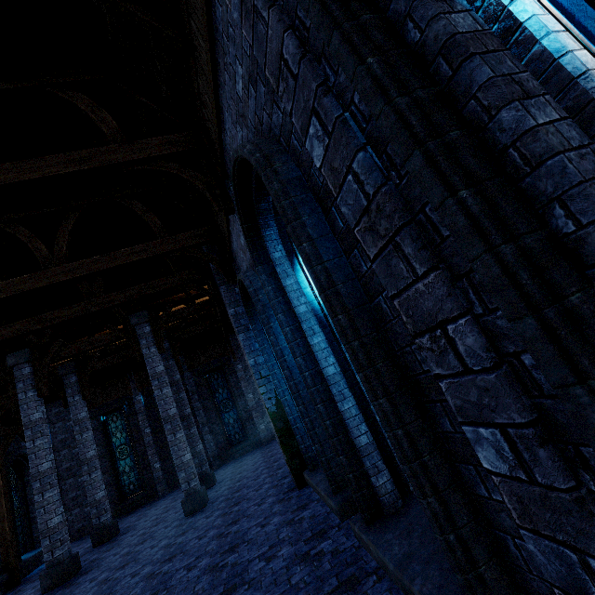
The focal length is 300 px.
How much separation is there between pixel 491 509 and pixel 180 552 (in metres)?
7.83

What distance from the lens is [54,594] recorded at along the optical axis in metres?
7.95

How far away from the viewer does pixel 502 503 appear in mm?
1544

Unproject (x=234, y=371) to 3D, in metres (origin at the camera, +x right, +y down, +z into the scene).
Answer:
(-4.05, 4.77, 19.19)

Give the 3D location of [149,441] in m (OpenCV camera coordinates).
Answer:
(-8.40, 8.13, 16.84)

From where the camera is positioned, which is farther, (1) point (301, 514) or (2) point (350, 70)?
(1) point (301, 514)

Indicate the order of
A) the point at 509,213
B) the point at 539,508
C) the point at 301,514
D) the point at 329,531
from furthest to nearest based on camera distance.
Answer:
the point at 301,514 → the point at 329,531 → the point at 539,508 → the point at 509,213

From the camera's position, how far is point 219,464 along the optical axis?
1700 cm

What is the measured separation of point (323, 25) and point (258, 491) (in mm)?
10213

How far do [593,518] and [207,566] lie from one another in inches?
260

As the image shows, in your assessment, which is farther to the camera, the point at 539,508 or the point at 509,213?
the point at 539,508

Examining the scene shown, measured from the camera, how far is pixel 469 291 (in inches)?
50.6

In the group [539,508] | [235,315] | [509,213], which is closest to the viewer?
[509,213]

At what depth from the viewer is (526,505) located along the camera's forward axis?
131cm

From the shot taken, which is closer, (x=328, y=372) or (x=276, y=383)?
(x=328, y=372)

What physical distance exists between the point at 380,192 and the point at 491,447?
132cm

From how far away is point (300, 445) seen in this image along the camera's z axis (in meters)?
6.07

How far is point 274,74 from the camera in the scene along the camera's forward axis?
6.91ft

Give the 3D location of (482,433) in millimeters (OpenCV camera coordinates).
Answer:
(877, 644, 1406)

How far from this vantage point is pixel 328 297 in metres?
2.10

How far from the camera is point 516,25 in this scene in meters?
1.07

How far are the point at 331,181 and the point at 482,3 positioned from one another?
982 millimetres

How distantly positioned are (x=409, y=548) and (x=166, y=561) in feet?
22.2
